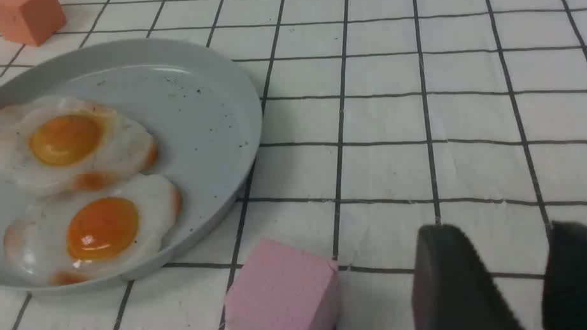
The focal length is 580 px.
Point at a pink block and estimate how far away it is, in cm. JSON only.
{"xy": [282, 293], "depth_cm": 22.1}
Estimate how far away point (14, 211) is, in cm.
31.0
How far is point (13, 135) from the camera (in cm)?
33.1
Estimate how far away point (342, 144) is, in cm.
31.9
